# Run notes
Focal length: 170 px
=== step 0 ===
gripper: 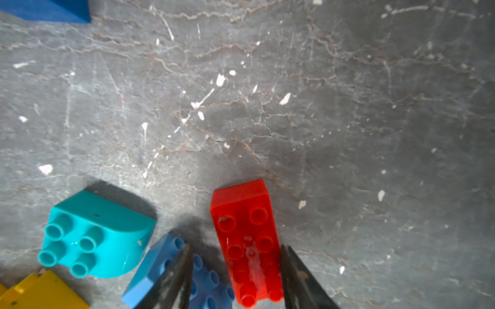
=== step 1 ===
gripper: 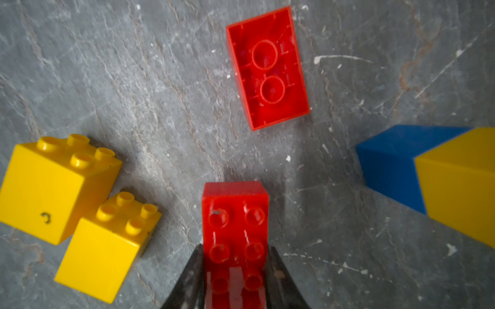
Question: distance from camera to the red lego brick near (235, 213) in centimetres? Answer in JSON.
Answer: {"estimate_cm": 8}

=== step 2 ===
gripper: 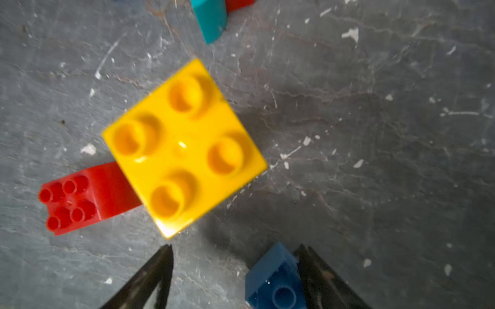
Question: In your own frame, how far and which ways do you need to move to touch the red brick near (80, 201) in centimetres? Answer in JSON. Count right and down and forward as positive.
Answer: {"right_cm": -10, "down_cm": -2, "forward_cm": 2}

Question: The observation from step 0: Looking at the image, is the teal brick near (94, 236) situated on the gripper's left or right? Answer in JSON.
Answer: {"estimate": "left"}

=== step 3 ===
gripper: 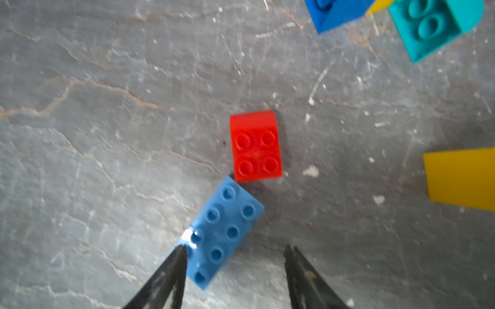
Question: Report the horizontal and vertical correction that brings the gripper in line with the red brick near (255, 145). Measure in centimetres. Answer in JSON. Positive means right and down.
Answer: {"right_cm": 1, "down_cm": -4}

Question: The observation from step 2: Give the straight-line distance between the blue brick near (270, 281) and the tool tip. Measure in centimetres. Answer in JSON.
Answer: {"estimate_cm": 2}

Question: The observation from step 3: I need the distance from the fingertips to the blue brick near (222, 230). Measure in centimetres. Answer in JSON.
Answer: {"estimate_cm": 2}

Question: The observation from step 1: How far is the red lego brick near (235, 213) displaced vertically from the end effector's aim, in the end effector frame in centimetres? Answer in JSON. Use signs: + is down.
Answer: {"down_cm": -3}

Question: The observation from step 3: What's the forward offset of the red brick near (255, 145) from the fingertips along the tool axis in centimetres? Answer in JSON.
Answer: {"estimate_cm": 4}

